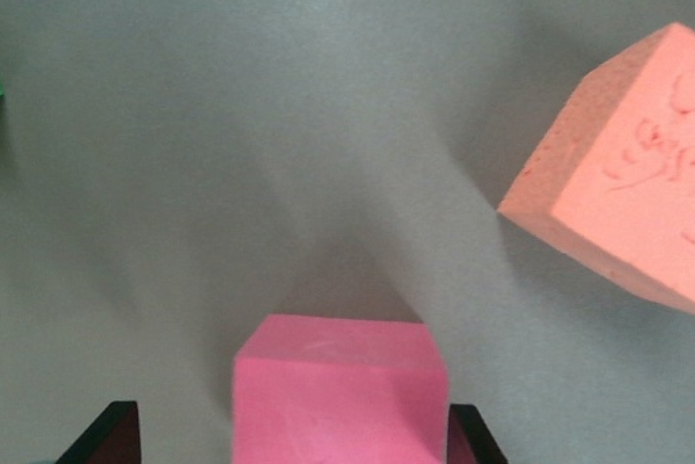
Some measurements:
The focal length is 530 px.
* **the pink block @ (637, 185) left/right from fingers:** 9.4cm to the right
